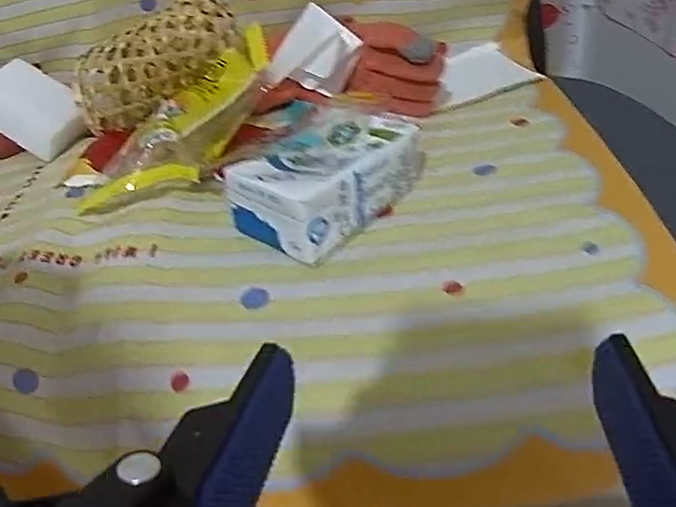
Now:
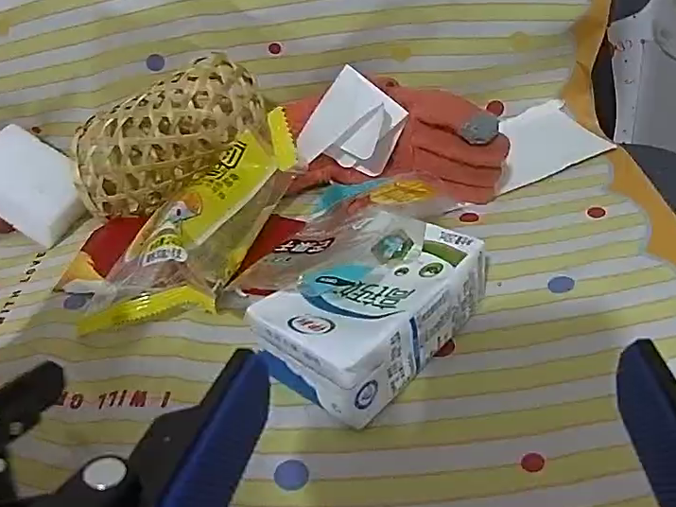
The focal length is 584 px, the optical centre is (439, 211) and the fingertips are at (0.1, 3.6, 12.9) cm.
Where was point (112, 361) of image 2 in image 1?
[108, 229]
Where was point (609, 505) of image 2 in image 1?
[517, 319]
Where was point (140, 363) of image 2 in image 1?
[131, 228]
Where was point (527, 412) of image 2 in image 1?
[451, 252]
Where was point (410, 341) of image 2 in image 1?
[355, 193]
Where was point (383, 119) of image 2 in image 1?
[340, 45]
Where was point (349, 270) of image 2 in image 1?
[307, 145]
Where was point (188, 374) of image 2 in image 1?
[173, 233]
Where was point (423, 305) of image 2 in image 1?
[365, 165]
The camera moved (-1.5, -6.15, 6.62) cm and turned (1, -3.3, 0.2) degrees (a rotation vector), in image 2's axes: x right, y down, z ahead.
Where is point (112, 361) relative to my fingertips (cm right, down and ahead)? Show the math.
Same point in image 1: (108, 229)
Lens distortion: too large to triangulate
Estimated depth ≈ 26.5 cm
Right of the camera ≈ -17.1 cm
Down from the camera ≈ 7.9 cm
From the fingertips = (right, down, depth) - fingertips = (-17.1, 7.9, 26.5) - (0.1, 3.6, 12.9) = (-17.2, 4.3, 13.6) cm
Would closing now pinch that exact spot? no
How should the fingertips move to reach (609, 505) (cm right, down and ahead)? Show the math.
Same point in image 1: (517, 319)
Lens distortion: too large to triangulate
Estimated depth ≈ 20.5 cm
Right of the camera ≈ 6.8 cm
Down from the camera ≈ 11.7 cm
From the fingertips = (right, down, depth) - fingertips = (6.8, 11.7, 20.5) - (0.1, 3.6, 12.9) = (6.7, 8.1, 7.6) cm
Would closing now pinch that exact spot? no
